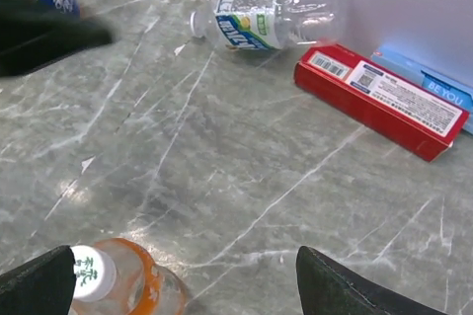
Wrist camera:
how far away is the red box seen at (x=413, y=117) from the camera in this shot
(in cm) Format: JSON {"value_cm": 41.4}
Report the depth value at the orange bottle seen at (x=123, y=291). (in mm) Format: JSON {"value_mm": 235}
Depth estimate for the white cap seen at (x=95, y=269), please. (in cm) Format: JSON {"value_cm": 21.2}
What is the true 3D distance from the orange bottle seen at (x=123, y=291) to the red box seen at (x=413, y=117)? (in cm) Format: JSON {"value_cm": 36.1}
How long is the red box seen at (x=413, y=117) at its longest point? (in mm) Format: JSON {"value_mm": 187}
